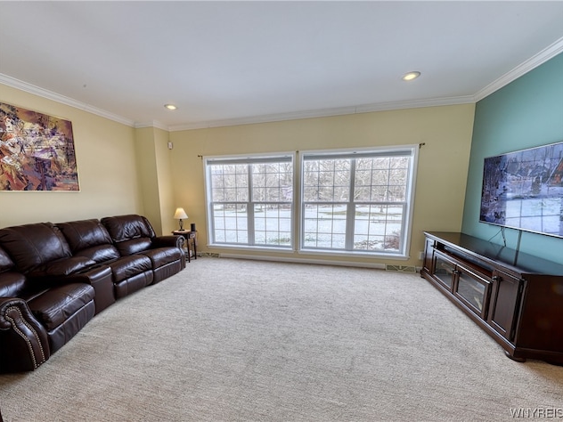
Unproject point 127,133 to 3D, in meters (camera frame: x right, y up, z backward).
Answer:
(-2.75, 1.38, -3.64)

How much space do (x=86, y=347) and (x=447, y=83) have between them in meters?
4.59

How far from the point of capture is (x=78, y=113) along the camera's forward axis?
294 centimetres

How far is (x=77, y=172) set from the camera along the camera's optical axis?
9.64 ft

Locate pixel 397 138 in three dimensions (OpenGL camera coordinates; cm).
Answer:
(176, 110, -308)

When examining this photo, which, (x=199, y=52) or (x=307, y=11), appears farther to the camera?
(x=199, y=52)

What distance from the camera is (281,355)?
1657 millimetres

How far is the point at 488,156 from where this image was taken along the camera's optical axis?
2553 mm

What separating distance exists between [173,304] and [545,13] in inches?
164

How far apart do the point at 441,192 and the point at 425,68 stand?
1756 millimetres

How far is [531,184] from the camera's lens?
1929mm

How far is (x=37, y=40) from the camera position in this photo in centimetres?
168

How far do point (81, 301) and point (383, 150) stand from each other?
410cm

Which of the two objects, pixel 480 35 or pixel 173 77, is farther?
pixel 173 77

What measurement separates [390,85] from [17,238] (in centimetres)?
446

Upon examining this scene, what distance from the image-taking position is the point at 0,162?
2231mm

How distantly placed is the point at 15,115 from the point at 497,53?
16.8ft

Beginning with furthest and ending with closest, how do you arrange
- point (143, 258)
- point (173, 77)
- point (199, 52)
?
point (143, 258) → point (173, 77) → point (199, 52)

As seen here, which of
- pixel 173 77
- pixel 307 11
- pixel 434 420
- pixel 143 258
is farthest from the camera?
pixel 143 258

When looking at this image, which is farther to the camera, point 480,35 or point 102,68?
point 102,68

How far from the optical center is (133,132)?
3745 millimetres

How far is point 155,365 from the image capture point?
61.6 inches

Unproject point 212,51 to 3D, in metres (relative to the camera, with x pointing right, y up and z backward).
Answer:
(-0.63, 1.45, -1.84)
